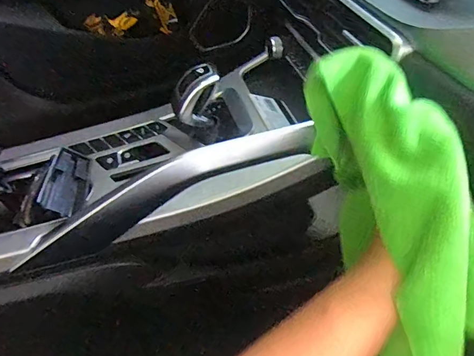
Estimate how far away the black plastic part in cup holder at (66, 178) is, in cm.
50.1
